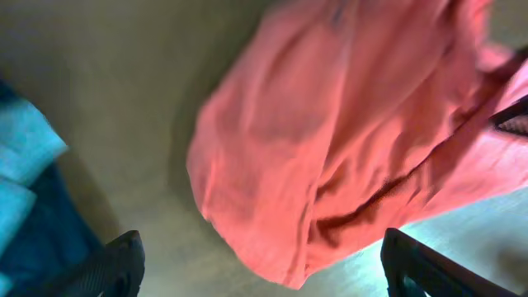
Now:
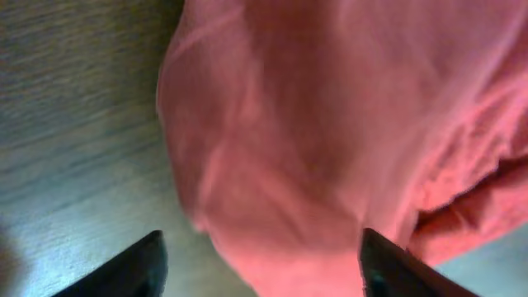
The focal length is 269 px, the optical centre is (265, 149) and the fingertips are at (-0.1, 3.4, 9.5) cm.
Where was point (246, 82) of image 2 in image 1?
[219, 153]
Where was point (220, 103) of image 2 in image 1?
[210, 162]
